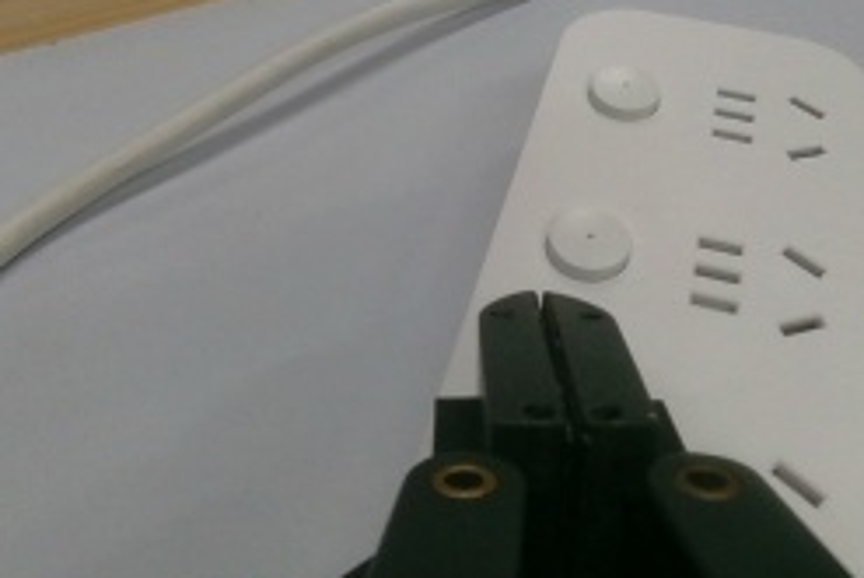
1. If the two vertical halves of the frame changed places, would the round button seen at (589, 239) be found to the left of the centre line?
yes
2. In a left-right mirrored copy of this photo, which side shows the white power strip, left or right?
left
